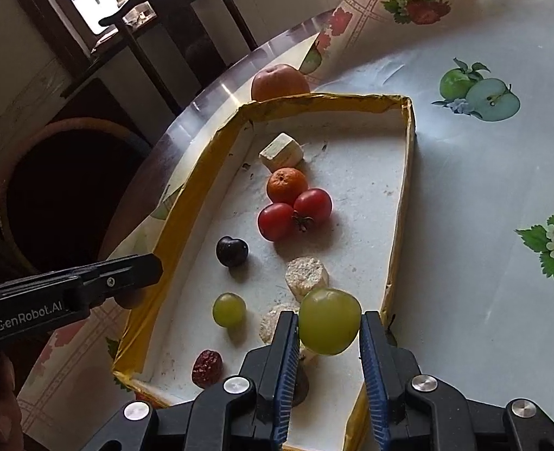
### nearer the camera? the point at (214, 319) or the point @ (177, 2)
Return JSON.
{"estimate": "point at (214, 319)"}

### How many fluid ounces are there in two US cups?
There are 16 US fluid ounces in two US cups.

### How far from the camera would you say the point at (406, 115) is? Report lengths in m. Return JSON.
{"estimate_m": 0.269}

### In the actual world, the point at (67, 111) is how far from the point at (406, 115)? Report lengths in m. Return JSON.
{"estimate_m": 1.215}

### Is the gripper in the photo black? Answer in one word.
Yes

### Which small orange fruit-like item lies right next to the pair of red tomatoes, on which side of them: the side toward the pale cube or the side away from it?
Toward the pale cube

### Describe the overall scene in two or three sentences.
A black gripper holds a round green fruit above a shallow white tray with yellow edges. The tray contains various small items, including red tomatoes and some pale chunks. It sits on a table with a fruit-patterned covering, and dark furniture is visible in the background.

